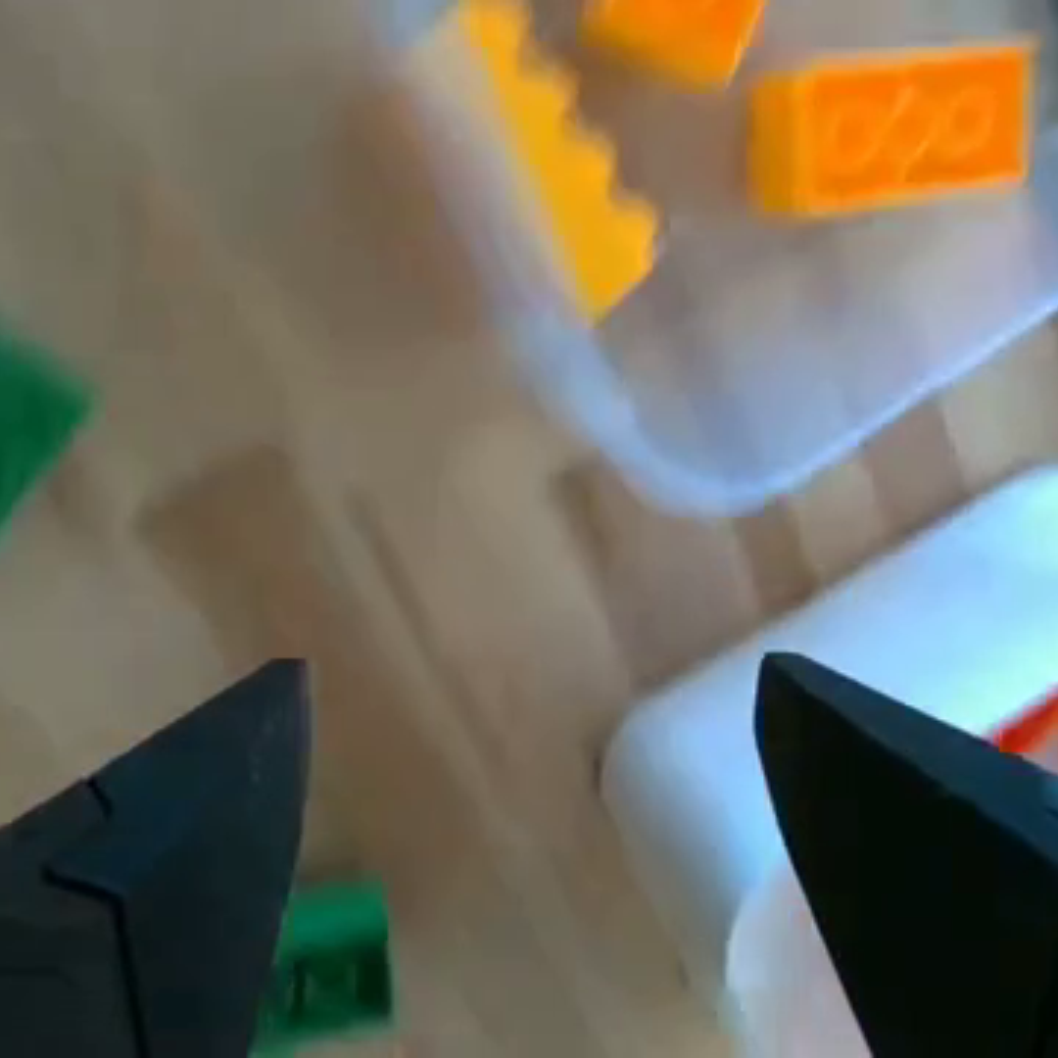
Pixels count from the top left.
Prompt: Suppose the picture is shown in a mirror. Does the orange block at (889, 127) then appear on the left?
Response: yes

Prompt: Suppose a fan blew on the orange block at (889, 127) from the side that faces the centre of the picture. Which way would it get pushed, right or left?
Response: right

